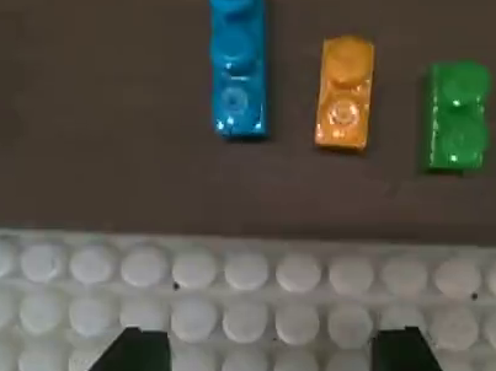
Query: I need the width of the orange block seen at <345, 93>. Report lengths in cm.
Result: Around 3.0 cm, I'd say.
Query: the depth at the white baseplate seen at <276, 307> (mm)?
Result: The depth is 288 mm.
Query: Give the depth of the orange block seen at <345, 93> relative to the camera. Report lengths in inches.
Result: The camera is 10.7 in from the orange block seen at <345, 93>.
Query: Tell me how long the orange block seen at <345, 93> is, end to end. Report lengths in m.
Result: Roughly 0.064 m at its longest.
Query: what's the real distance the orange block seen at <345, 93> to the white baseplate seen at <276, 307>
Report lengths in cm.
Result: Just about 13.4 cm.
